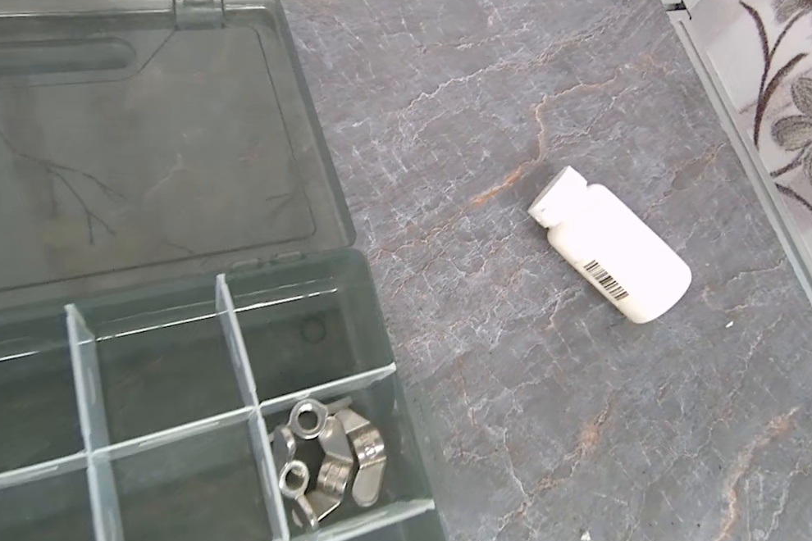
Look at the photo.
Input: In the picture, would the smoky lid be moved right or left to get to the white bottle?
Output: Right
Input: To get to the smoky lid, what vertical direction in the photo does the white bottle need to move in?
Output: Up
